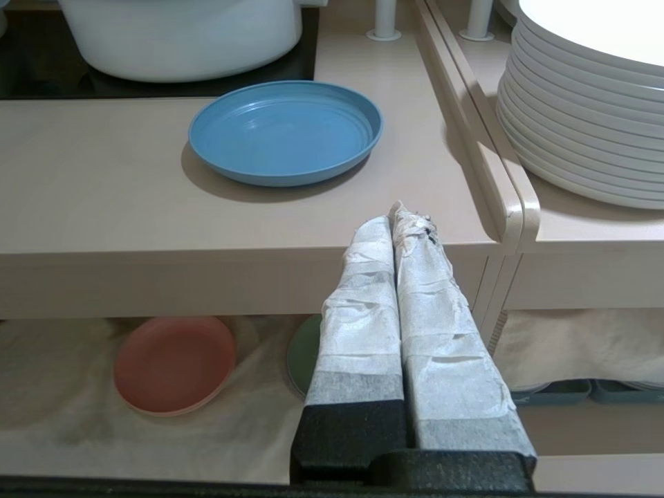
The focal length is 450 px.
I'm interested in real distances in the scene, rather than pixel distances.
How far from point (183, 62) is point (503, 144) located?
39.1cm

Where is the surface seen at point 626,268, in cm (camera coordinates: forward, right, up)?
(37.9, 26.2, -1.7)

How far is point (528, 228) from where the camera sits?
1.150 ft

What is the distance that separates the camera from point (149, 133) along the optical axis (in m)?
0.489

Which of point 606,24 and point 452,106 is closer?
point 606,24

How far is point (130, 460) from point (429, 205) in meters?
0.630

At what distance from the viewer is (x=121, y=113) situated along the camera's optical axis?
522 millimetres

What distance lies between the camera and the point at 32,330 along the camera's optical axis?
82.7 centimetres

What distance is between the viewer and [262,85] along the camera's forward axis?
52.0cm

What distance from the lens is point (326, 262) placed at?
370 mm

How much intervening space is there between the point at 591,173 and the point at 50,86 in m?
0.632

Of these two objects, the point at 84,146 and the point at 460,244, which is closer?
the point at 460,244

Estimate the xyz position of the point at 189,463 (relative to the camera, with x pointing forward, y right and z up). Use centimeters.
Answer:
(70.3, -22.1, -33.6)

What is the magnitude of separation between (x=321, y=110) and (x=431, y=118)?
126mm

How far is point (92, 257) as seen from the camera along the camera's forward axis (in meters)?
0.368

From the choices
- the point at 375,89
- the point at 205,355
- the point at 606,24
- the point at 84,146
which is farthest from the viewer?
the point at 205,355

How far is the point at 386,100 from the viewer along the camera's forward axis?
0.534 meters

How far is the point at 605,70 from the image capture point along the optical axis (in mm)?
317

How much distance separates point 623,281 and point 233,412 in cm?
57.2

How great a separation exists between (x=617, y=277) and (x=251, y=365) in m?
0.561

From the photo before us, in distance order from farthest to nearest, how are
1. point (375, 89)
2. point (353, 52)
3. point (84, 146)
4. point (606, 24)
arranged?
point (353, 52) → point (375, 89) → point (84, 146) → point (606, 24)

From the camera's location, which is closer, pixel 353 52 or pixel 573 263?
pixel 573 263

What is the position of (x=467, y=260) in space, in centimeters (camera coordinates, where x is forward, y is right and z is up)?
(36.9, 11.5, -1.0)
